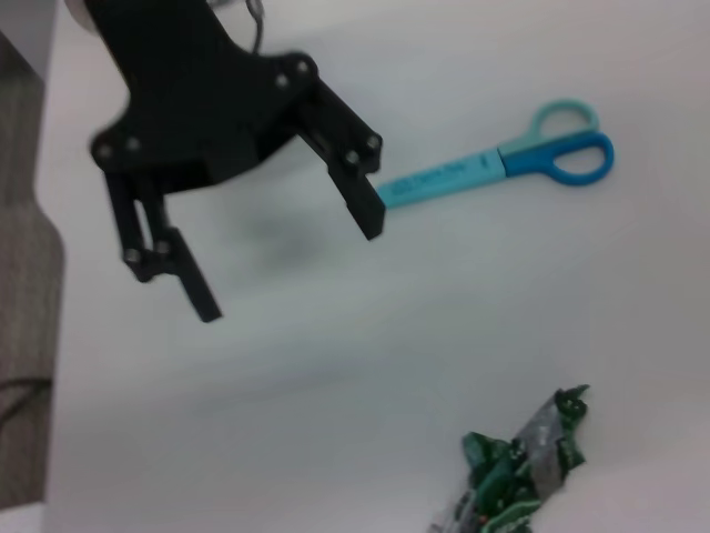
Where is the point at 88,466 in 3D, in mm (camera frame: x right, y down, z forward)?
(-127, 92, 315)

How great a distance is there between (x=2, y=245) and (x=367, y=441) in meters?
1.357

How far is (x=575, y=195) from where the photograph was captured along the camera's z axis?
33.6cm

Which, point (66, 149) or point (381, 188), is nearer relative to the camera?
point (381, 188)

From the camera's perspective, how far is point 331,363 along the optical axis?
0.317 metres

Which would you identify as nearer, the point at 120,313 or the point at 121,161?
the point at 121,161

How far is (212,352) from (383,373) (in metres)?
0.086

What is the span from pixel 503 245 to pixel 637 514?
0.131 metres

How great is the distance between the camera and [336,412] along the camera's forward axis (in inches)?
11.99

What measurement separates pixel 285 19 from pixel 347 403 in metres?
0.264

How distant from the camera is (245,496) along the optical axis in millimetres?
294

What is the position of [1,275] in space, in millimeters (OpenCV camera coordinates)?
(-734, 15, 1382)

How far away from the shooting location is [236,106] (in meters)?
0.234

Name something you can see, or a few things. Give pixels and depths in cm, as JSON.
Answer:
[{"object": "crumpled green plastic wrapper", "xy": [517, 473], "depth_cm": 25.9}]

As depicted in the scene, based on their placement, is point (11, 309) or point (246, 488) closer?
point (246, 488)

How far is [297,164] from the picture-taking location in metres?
0.379

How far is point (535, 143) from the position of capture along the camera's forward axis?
345 millimetres

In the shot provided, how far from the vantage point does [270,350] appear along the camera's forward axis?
326 millimetres
